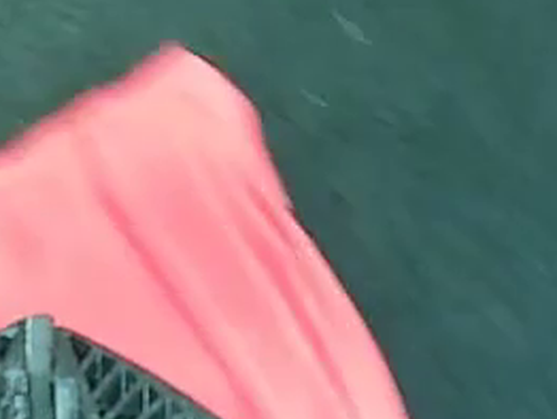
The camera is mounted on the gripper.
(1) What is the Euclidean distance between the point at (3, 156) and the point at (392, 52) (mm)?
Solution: 86 mm
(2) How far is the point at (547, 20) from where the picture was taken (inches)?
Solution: 8.7 in
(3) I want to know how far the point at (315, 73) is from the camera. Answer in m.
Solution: 0.209 m
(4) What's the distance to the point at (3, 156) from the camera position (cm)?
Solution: 19.3 cm
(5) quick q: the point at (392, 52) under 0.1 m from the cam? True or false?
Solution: false
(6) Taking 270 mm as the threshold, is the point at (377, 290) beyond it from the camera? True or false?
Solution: false
